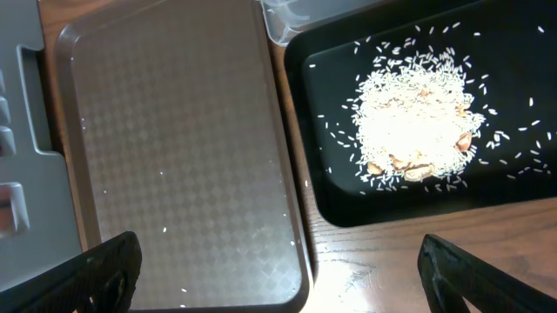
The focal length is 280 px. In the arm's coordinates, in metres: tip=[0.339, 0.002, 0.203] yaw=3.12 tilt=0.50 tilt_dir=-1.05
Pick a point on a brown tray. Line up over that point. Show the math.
Brown tray: at (183, 175)
Going straight down, the gripper lands at: (331, 187)
Error right in the picture ≈ -0.179 m
Error up in the picture ≈ 0.009 m
Picture right, in the arm's axes = (cos(yaw), sin(yaw)) = (cos(3.12), sin(3.12)) = (-1.000, 0.022)
Picture up, in the arm's axes = (-sin(yaw), cos(yaw)) = (-0.022, -1.000)
Move = error right × picture right + error up × picture up = -0.179 × (-1.000, 0.022) + 0.009 × (-0.022, -1.000) = (0.179, -0.013) m
New position = tip + move = (0.339, 0.002) + (0.179, -0.013) = (0.518, -0.011) m
Distance to move = √(0.179² + (-0.013)²) = 0.179 m
Lined up before moving (within 0.02 m)? 0.179 ≥ 0.02, so no
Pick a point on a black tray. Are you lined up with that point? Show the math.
Black tray: at (513, 51)
Going straight down, the gripper lands at: (331, 187)
Error right in the picture ≈ 0.160 m
Error up in the picture ≈ 0.126 m
Picture right, in the arm's axes = (cos(yaw), sin(yaw)) = (cos(3.12), sin(3.12)) = (-1.000, 0.022)
Picture up, in the arm's axes = (-sin(yaw), cos(yaw)) = (-0.022, -1.000)
Move = error right × picture right + error up × picture up = 0.160 × (-1.000, 0.022) + 0.126 × (-0.022, -1.000) = (-0.163, -0.122) m
New position = tip + move = (0.339, 0.002) + (-0.163, -0.122) = (0.176, -0.120) m
Distance to move = √((-0.163)² + (-0.122)²) = 0.204 m
Lined up (within 0.02 m)? 0.204 ≥ 0.02, so no
